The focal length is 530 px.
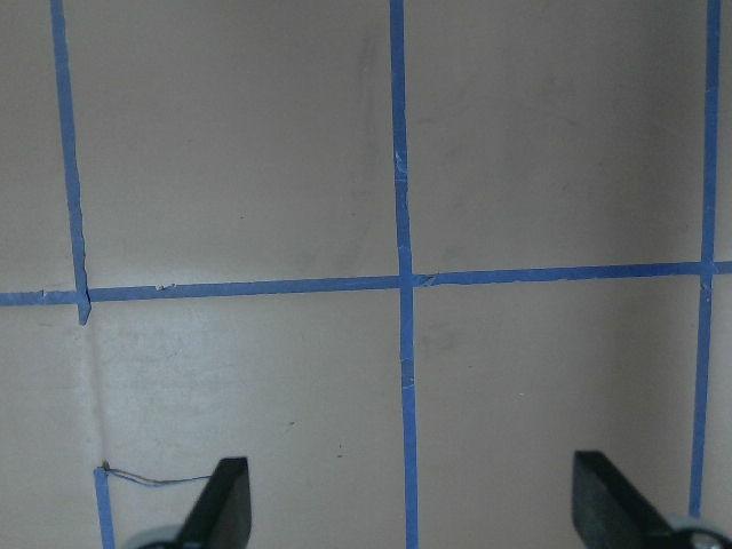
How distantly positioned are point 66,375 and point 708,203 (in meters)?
0.516

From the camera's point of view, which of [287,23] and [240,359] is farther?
[240,359]

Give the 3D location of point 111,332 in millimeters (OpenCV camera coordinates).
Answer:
(-197, 44, 408)

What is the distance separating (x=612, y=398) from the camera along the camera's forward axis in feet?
1.413

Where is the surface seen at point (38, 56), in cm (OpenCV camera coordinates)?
(-23.8, -15.7, 38.1)

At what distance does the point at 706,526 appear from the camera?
448 mm

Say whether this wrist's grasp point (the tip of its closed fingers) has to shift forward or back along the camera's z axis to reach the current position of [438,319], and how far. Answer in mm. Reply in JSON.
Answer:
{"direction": "forward", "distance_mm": 257}

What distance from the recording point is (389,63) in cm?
39.1

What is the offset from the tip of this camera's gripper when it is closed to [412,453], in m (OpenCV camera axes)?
(0.024, 0.087, 0.270)

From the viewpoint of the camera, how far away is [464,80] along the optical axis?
0.395 metres

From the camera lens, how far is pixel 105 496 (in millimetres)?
425

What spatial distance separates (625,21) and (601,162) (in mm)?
105

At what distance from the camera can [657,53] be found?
1.303 feet

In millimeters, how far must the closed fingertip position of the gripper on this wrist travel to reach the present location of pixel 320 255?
262

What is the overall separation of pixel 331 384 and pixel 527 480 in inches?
7.13

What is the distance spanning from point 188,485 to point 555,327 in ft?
1.047

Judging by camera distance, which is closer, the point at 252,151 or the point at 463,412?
the point at 252,151

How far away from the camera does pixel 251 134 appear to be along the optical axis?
1.291 ft

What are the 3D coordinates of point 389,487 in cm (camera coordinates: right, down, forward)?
(1.7, 17.4, 43.3)

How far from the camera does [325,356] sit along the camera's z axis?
417 mm

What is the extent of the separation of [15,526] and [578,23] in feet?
1.931

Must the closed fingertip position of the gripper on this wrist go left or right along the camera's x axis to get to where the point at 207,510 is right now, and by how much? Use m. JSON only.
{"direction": "left", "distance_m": 0.047}

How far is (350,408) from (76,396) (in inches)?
8.43

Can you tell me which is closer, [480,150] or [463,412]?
[480,150]

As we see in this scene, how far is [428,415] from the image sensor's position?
42.7 centimetres
